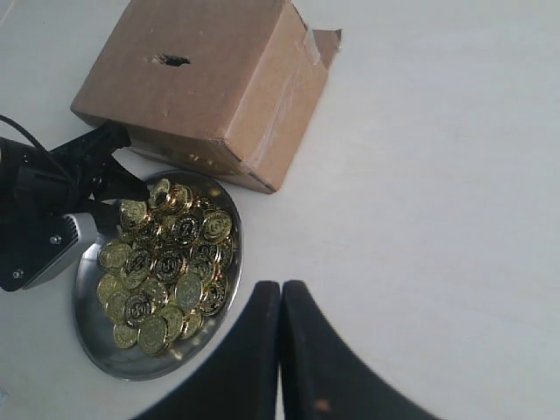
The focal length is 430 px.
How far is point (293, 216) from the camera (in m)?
0.401
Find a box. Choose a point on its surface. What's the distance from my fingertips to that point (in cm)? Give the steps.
Where the fingertips would meet: pixel (276, 308), depth ≈ 12.0 cm
Box: pixel (213, 83), depth ≈ 35.2 cm
Forward = object depth - fingertip depth = 35.2 - 12.0 = 23.2 cm
Right of the fingertips ≈ -5.3 cm
Down from the fingertips ≈ -12.2 cm
Distance = √(forward² + right² + down²) = √(23.2² + (-5.3)² + (-12.2)²) = 26.7 cm
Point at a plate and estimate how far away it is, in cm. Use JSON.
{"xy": [131, 365], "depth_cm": 40.4}
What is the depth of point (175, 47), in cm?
39.2
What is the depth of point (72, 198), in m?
0.329
